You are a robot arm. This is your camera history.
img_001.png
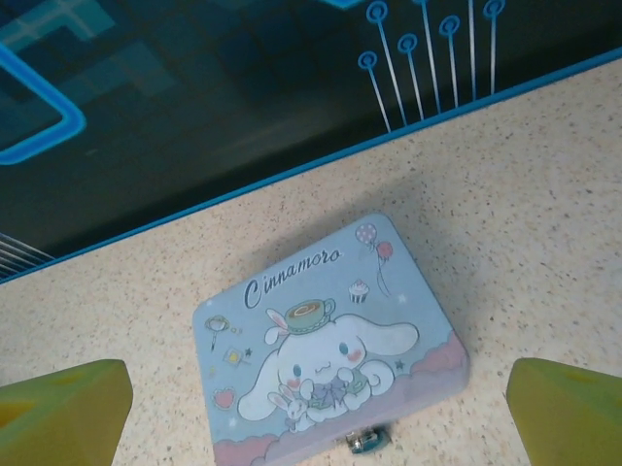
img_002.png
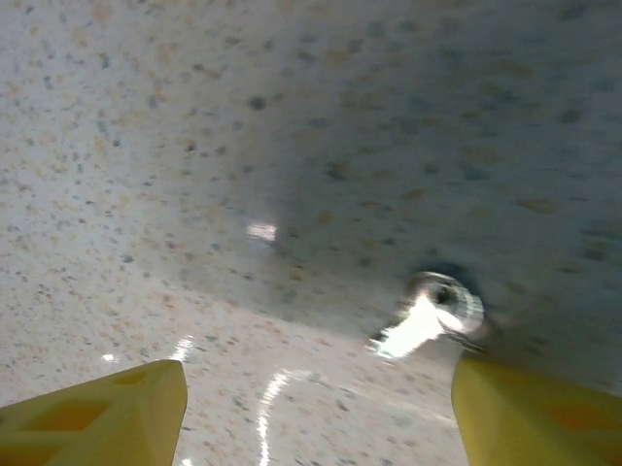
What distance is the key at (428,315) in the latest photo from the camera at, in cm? approximately 9.0cm
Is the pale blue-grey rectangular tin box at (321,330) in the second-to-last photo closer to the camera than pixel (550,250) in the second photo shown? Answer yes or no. no
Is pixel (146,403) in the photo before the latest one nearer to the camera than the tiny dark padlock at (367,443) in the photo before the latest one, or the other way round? the tiny dark padlock at (367,443) in the photo before the latest one
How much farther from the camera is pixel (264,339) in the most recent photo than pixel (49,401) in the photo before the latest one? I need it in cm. 4.3cm
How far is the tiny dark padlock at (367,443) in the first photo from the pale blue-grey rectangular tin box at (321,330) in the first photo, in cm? approximately 8.3cm
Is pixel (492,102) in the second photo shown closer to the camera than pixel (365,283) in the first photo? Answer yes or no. yes
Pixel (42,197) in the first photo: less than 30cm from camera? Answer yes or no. no
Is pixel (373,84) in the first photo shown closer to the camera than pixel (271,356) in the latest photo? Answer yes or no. no
